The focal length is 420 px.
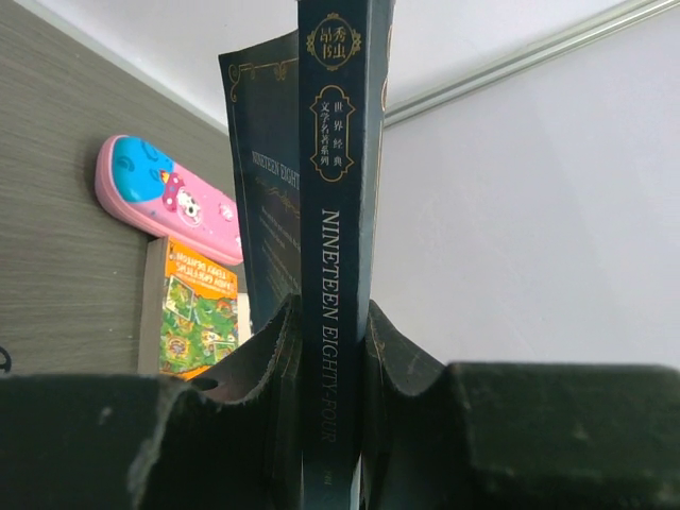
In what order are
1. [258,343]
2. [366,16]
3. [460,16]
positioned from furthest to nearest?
[460,16] → [258,343] → [366,16]

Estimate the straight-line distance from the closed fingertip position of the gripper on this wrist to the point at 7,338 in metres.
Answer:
0.281

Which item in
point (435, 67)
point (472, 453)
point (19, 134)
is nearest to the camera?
point (472, 453)

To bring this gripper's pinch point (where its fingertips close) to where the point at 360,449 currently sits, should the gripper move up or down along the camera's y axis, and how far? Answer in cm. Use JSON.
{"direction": "down", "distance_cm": 3.7}

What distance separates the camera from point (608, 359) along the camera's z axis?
2.040 ft

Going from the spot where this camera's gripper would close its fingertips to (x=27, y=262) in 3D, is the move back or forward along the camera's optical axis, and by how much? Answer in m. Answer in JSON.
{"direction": "forward", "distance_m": 0.176}

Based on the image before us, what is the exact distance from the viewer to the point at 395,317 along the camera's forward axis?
2.505 feet

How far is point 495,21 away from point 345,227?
0.679 meters

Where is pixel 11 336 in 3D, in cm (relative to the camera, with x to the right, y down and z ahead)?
(-23.9, 5.7, 29.9)

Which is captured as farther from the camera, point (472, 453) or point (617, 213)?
point (617, 213)

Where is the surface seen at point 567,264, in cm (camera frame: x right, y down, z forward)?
(36.2, 1.1, 66.2)

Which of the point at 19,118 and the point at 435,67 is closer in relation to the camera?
the point at 19,118

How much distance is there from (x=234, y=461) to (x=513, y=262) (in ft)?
2.328

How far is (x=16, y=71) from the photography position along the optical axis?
37.1 centimetres

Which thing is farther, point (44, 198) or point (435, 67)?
point (435, 67)

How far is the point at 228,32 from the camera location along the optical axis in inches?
20.63

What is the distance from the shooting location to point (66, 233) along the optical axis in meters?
0.365

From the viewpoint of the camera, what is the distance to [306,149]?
0.293 ft

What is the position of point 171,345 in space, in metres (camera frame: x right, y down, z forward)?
(-0.165, 0.086, 0.404)

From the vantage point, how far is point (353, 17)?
7.9 cm

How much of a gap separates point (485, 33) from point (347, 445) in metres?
0.707

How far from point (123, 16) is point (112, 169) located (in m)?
0.203

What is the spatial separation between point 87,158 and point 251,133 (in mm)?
346

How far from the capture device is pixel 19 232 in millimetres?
328

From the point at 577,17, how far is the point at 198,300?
0.721m

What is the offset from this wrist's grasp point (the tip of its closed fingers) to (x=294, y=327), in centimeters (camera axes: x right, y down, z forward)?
(-0.9, 0.1, -3.5)

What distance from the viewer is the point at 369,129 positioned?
8.6 centimetres
